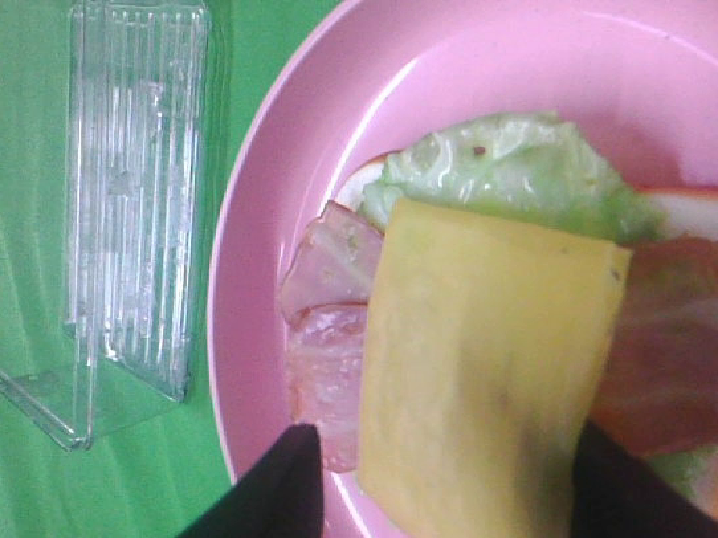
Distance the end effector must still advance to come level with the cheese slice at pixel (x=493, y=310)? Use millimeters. 13
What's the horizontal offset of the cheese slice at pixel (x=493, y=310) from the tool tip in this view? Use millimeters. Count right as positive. 14
